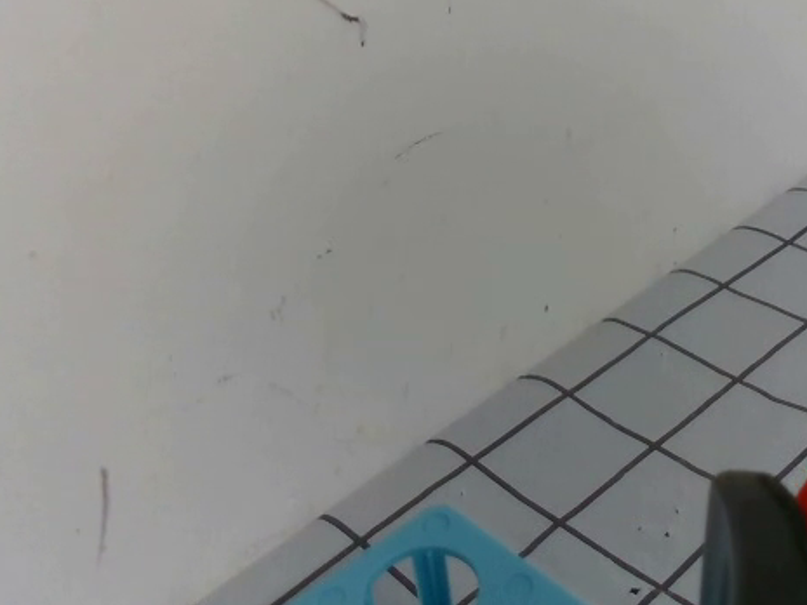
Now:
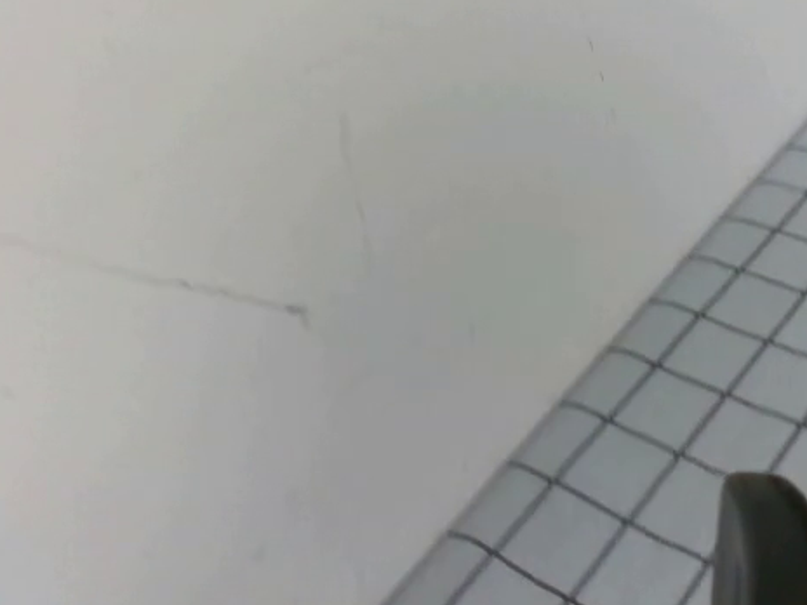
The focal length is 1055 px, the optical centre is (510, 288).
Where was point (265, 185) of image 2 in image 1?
out of view
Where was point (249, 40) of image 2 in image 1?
out of view
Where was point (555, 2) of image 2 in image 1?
out of view
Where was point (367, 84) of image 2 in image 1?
out of view
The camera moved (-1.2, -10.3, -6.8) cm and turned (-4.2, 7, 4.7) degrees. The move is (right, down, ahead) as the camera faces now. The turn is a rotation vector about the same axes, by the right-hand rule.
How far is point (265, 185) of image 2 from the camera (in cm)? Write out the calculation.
In image 1: out of view, so can't triangulate
Depth by eye ≈ 33.6 cm
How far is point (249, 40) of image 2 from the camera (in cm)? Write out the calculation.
In image 1: out of view, so can't triangulate
Depth by eye ≈ 31.6 cm
